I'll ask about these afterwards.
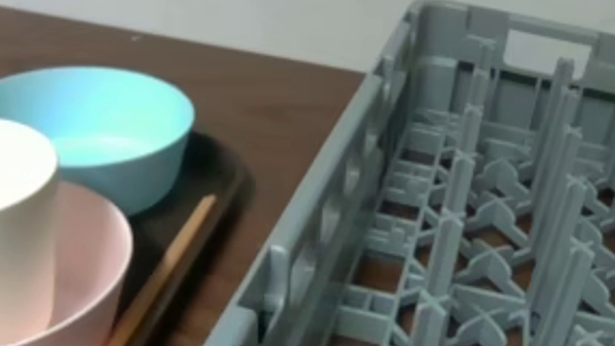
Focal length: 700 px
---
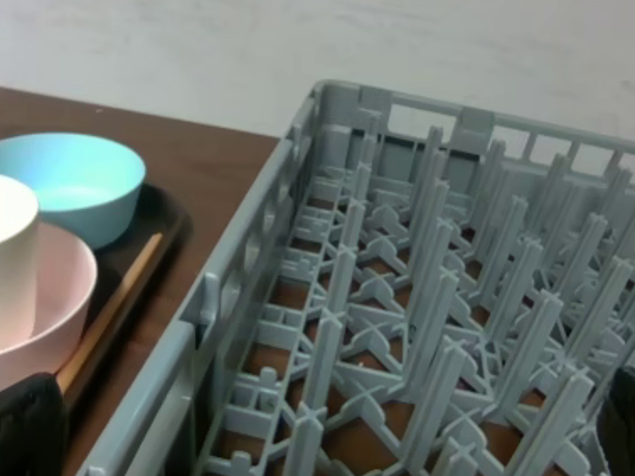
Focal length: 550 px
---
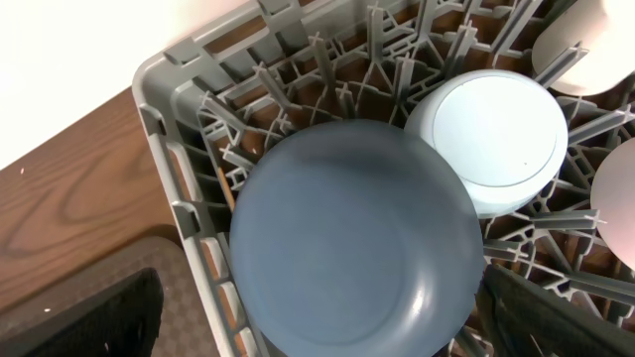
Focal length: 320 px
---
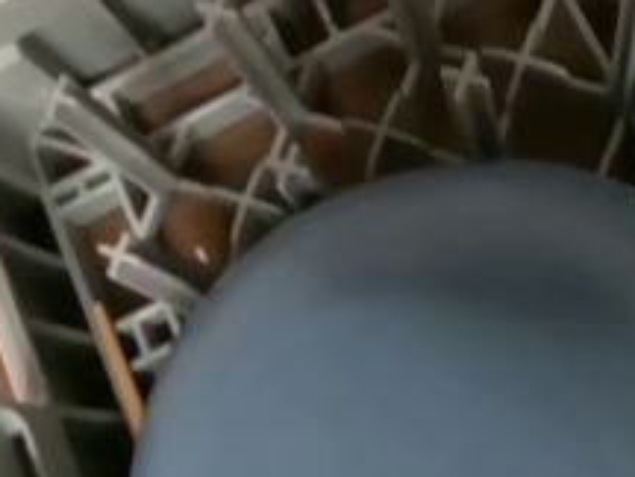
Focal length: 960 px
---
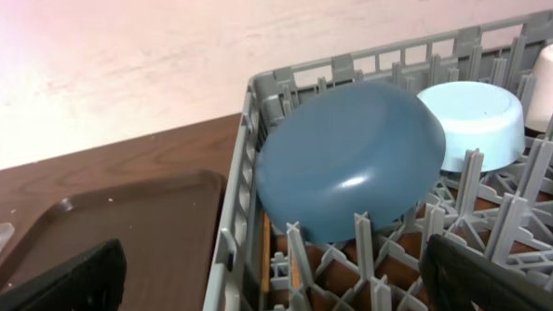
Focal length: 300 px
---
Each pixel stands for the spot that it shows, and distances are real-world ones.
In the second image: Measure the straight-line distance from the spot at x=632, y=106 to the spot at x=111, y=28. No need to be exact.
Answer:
Approximately 55 centimeters.
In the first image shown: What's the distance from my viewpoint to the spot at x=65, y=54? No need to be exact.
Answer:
It's about 60 centimeters away.
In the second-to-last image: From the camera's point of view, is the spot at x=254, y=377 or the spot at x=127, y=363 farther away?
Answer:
Looks like the spot at x=127, y=363.
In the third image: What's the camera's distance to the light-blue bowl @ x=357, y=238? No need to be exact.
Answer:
Its depth is about 21 centimeters.
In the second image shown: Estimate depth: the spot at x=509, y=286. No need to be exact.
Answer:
Somewhere near 35 centimeters.
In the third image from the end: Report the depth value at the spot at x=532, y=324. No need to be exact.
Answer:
About 7 centimeters from the camera.
